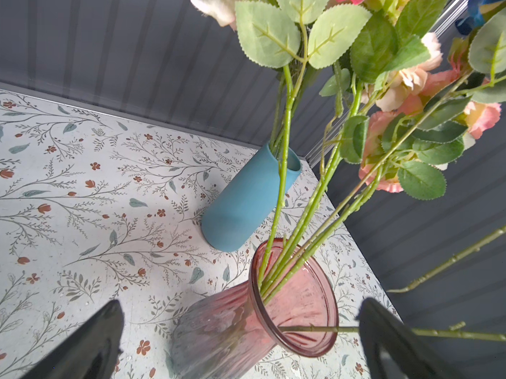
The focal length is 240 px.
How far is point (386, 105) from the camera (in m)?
0.237
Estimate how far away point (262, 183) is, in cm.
36.9
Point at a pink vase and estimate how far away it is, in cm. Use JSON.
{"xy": [227, 332], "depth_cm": 25.4}
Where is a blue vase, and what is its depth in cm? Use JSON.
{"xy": [234, 215], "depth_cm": 41.1}
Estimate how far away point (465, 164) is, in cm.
59.9
